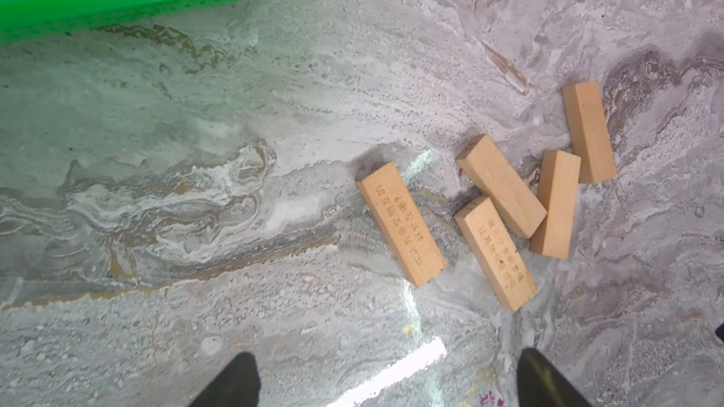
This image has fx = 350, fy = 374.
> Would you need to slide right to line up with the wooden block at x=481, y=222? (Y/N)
Y
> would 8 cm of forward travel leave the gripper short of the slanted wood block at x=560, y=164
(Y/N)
Y
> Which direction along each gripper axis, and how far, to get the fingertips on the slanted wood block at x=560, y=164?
Right by 13.0 cm; down by 2.9 cm; forward by 17.5 cm
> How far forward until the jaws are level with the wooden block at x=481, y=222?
13.7 cm
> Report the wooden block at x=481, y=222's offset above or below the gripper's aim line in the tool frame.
Down by 5.2 cm
